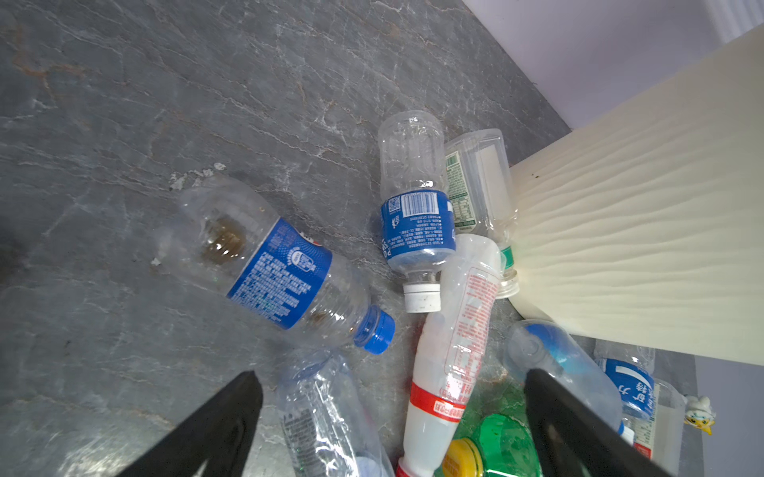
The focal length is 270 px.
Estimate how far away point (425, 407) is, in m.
0.212
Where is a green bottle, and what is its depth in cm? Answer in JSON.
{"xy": [492, 444], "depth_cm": 23.8}
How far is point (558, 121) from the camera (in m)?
0.482
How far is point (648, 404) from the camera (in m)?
0.330
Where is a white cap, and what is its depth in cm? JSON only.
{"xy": [420, 293], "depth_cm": 21.8}
